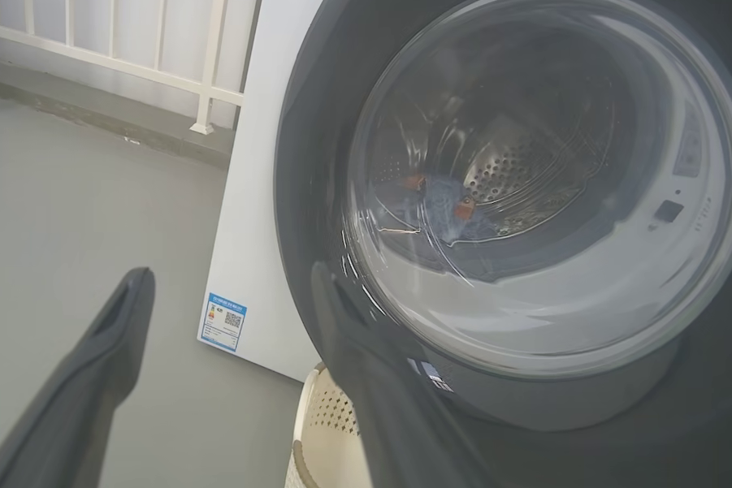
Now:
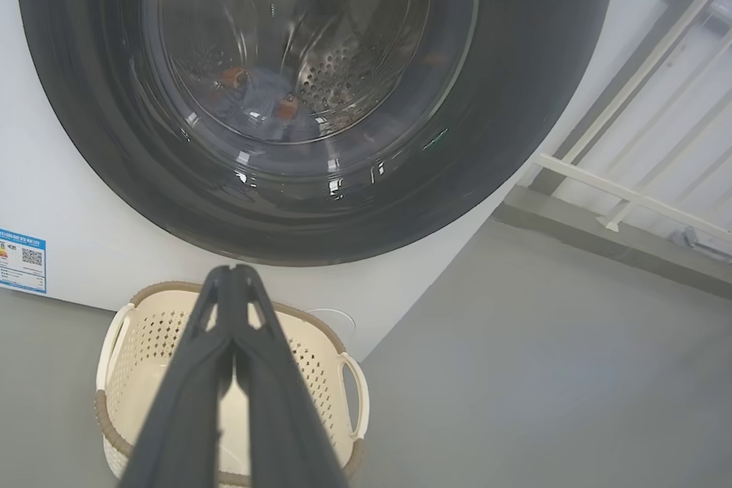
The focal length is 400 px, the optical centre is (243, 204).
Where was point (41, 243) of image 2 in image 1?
[243, 309]
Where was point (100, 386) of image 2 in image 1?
[296, 437]
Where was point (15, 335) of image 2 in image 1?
[212, 387]
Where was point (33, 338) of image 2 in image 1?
[225, 391]
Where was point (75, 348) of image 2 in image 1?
[258, 407]
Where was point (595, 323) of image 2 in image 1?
out of view
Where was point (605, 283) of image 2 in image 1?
out of view
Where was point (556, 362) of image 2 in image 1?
out of view
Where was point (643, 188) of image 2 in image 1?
out of view
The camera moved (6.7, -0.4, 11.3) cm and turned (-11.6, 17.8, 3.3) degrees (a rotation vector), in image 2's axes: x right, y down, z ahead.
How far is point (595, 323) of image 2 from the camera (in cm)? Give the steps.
Same point in image 1: out of view, so can't triangulate
Depth by eye ≈ 98.1 cm
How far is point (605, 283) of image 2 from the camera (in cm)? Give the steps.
Same point in image 1: out of view, so can't triangulate
Depth by eye ≈ 117.7 cm
